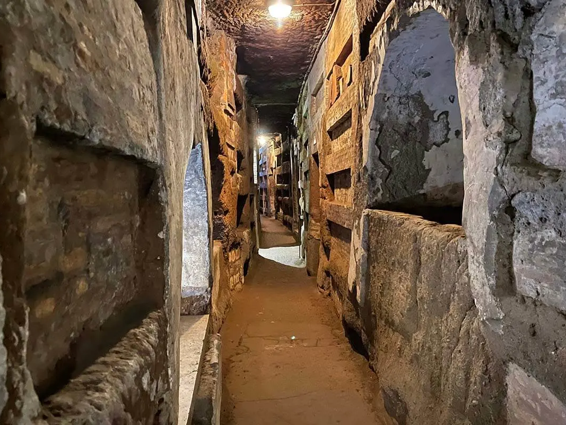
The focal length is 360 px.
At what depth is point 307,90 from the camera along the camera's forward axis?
6035mm

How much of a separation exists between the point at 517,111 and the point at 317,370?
7.70 feet

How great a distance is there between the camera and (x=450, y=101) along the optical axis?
267 cm

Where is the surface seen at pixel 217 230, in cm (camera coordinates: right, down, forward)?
(-84, 23, 458)

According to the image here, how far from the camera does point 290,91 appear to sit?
7.02 metres

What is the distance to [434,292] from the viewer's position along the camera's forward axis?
169 cm

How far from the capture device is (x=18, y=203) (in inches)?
20.0

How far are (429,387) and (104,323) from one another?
1.47 metres

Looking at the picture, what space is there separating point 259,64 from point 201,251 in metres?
3.80

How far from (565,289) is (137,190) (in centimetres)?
129

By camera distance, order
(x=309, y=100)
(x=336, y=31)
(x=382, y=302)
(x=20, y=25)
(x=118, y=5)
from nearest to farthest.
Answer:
1. (x=20, y=25)
2. (x=118, y=5)
3. (x=382, y=302)
4. (x=336, y=31)
5. (x=309, y=100)

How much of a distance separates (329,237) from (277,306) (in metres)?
1.11

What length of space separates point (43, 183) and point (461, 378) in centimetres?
154

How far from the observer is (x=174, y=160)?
4.74ft

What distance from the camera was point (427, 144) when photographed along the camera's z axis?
8.95ft

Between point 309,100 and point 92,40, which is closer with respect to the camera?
point 92,40

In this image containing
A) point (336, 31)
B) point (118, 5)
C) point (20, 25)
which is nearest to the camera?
point (20, 25)

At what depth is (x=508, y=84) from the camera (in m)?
1.15

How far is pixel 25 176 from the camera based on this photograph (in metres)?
0.53

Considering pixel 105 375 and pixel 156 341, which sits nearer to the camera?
pixel 105 375

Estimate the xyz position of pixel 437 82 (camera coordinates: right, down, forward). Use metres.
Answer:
(1.14, -0.96, 2.66)

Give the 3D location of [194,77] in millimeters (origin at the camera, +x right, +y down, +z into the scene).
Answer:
(-555, -845, 2251)

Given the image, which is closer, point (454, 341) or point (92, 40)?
point (92, 40)
